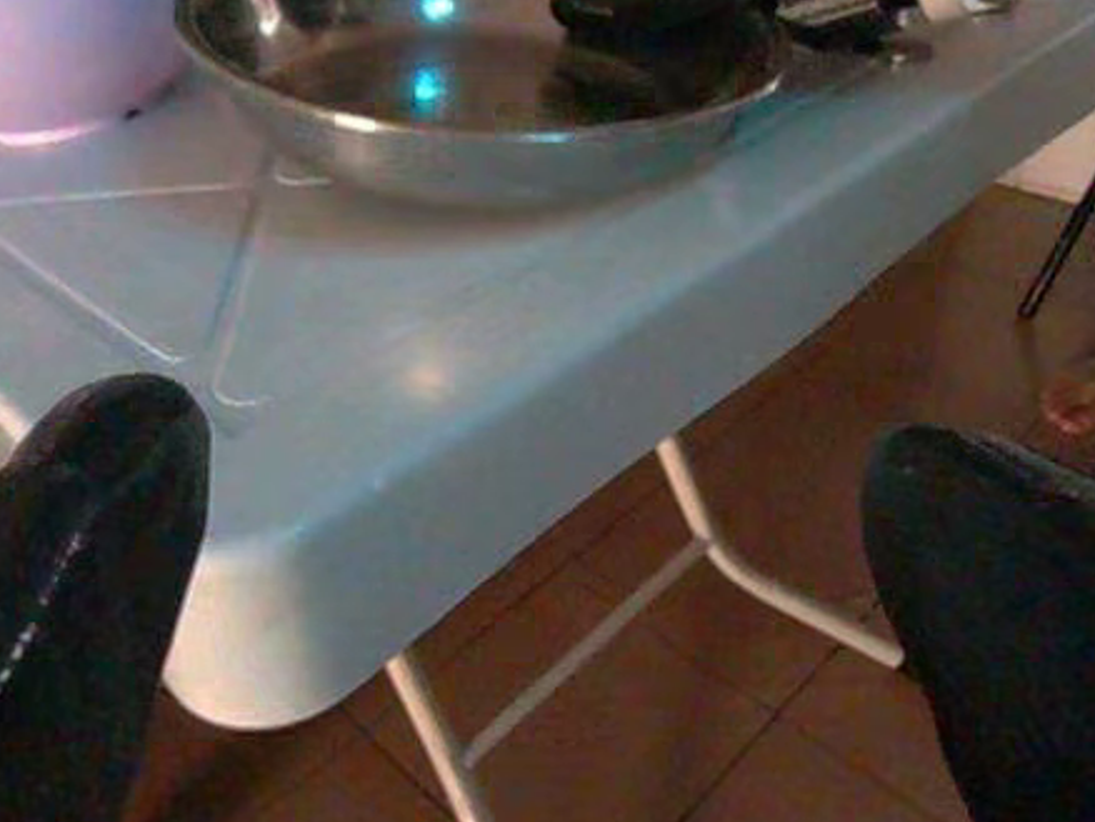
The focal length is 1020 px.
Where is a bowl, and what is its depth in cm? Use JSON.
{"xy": [401, 58], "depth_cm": 33.5}
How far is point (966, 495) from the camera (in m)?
0.085
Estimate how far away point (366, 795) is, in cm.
90.2
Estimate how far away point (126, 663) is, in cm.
7.8
